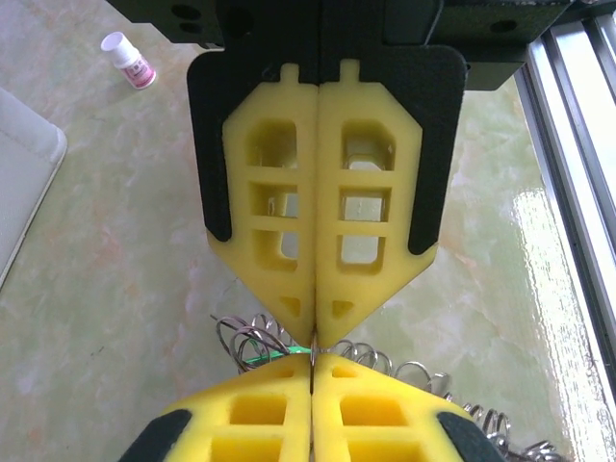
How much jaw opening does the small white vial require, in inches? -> About 1 in.
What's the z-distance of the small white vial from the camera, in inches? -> Estimated at 15 in.
